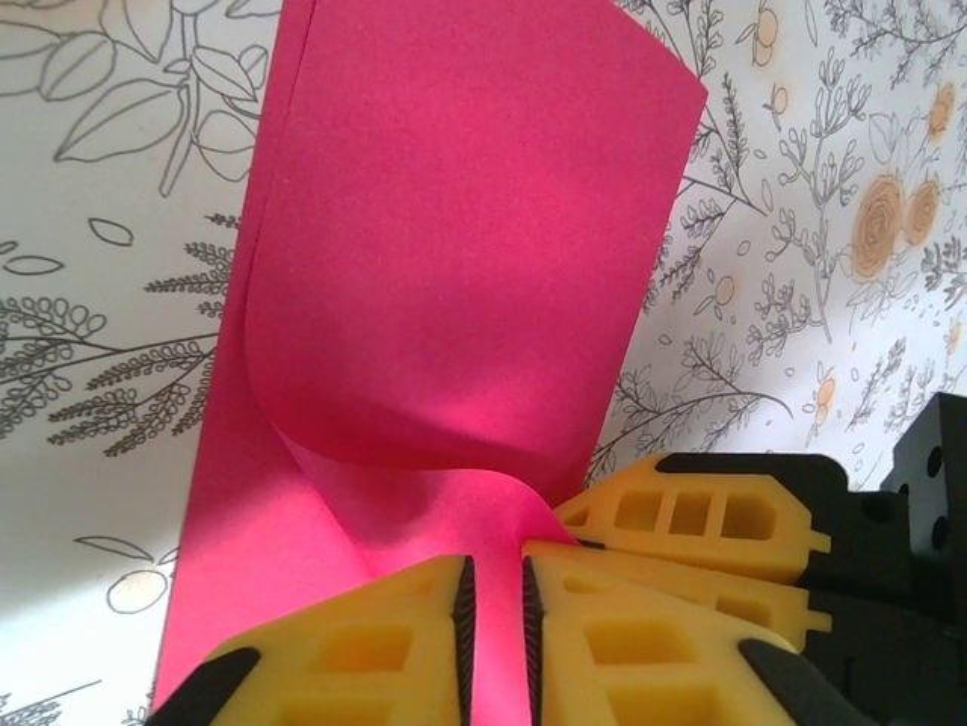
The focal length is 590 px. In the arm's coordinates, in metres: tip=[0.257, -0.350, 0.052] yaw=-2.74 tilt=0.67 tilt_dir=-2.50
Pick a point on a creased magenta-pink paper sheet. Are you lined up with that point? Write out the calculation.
Creased magenta-pink paper sheet: pixel (472, 162)
Going straight down, the gripper lands at: (399, 497)
Offset right in the image ≈ 0.022 m
Offset up in the image ≈ 0.064 m
Image right, in the arm's axes = (cos(yaw), sin(yaw)) = (cos(-2.74), sin(-2.74)) = (-0.920, -0.391)
Image up, in the arm's axes = (-sin(yaw), cos(yaw)) = (0.391, -0.920)
Move = offset right × image right + offset up × image up = 0.022 × (-0.920, -0.391) + 0.064 × (0.391, -0.920) = (0.005, -0.067) m
New position = tip + move = (0.257, -0.350) + (0.005, -0.067) = (0.262, -0.417) m
Distance to move = √(0.005² + (-0.067)²) = 0.067 m
Lined up (within 0.02 m)? 0.067 ≥ 0.02, so no
